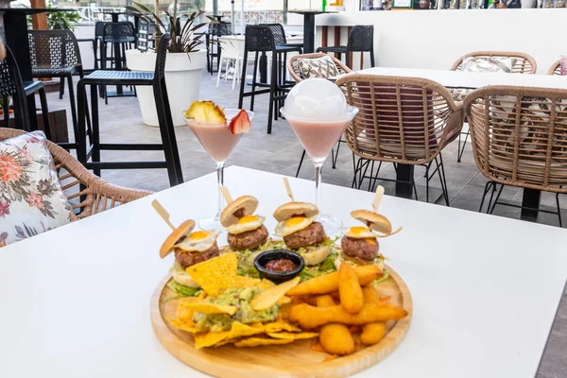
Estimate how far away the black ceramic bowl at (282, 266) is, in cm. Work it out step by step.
Opposite edges: (254, 266), (304, 266)
Real size ≈ 7.3 cm
Size in the image = 304 − 254 = 50 px
Focal length ≈ 530 px
Distance = focal length × real size / size in the image = 530 × 7.3 / 50 = 77.4 cm
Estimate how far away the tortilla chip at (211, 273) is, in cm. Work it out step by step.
Opposite edges: (187, 273), (236, 255)
Real size ≈ 7.2 cm
Size in the image = √((236 − 187)² + (273 − 255)²) = 52 px
Distance = focal length × real size / size in the image = 530 × 7.2 / 52 = 73.4 cm
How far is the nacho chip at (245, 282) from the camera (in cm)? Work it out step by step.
Opposite edges: (232, 281), (261, 281)
Real size ≈ 4.0 cm
Size in the image = 261 − 232 = 29 px
Distance = focal length × real size / size in the image = 530 × 4.0 / 29 = 73.1 cm
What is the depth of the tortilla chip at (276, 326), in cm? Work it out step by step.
Opposite edges: (251, 325), (301, 331)
Real size ≈ 6.0 cm
Size in the image = √((301 − 251)² + (331 − 325)²) = 50 px
Distance = focal length × real size / size in the image = 530 × 6.0 / 50 = 63.6 cm
